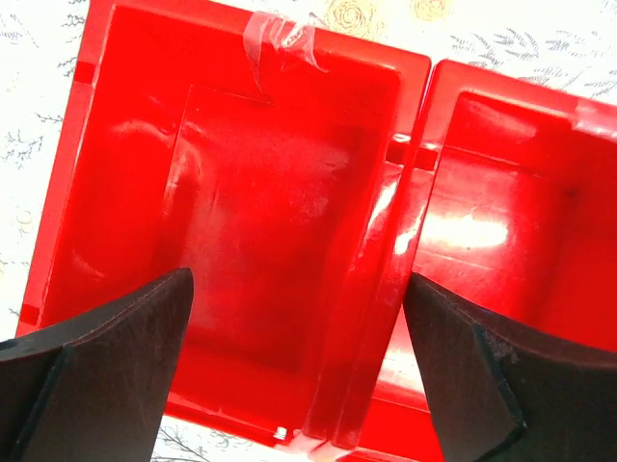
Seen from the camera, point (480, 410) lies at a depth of 0.085m.
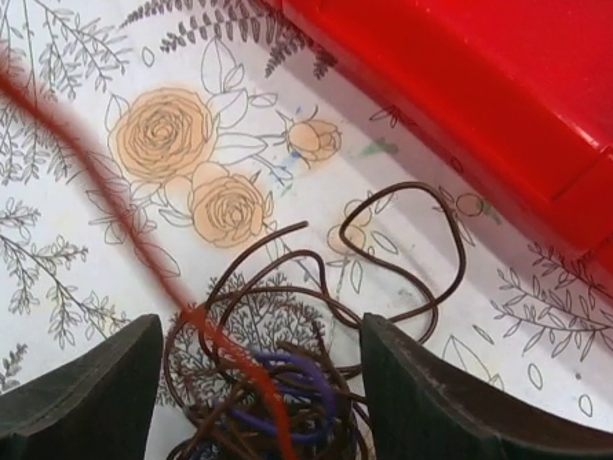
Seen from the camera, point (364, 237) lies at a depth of 0.183m.
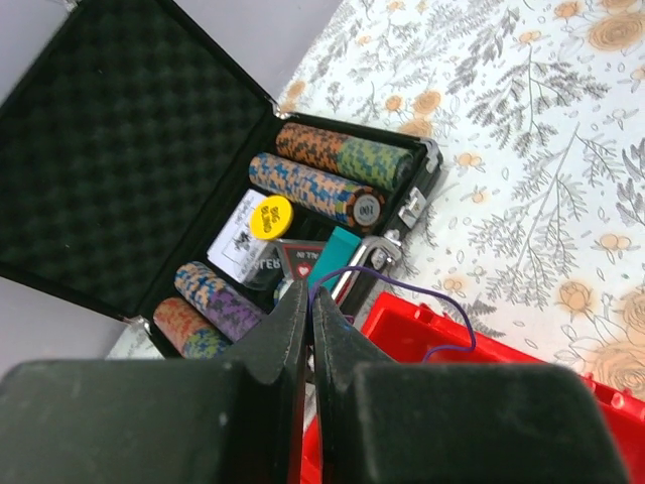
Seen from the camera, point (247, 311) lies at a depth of 0.355m.
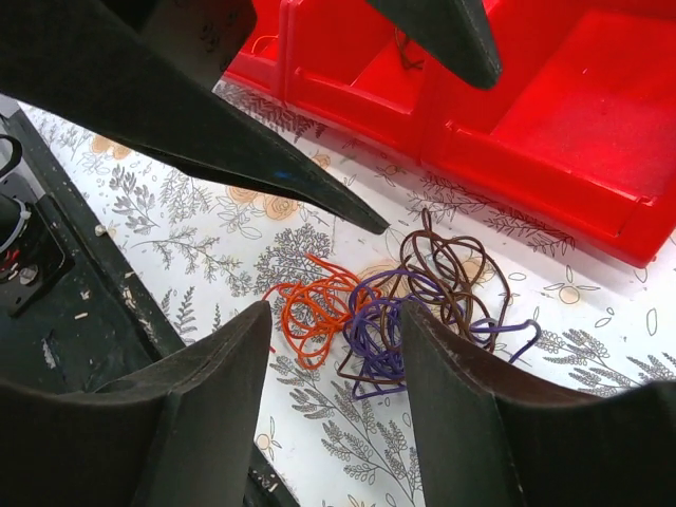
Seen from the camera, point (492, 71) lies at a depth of 0.134m.
